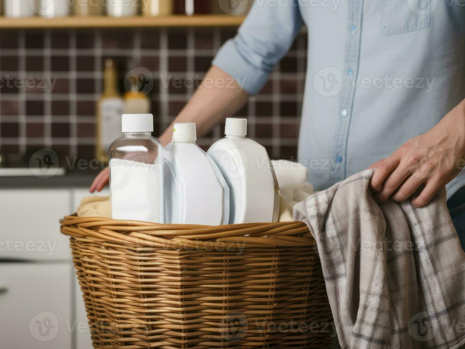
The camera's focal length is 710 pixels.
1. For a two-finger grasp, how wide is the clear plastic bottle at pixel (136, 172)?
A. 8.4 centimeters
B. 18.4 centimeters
A
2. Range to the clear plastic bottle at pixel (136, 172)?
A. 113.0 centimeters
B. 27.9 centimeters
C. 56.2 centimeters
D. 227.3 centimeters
A
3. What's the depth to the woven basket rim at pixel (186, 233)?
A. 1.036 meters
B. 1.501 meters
A
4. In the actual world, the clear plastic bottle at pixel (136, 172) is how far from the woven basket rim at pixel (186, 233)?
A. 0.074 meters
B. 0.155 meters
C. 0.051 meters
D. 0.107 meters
B
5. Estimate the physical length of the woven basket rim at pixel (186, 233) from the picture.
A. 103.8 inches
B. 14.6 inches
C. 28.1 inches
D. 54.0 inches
B
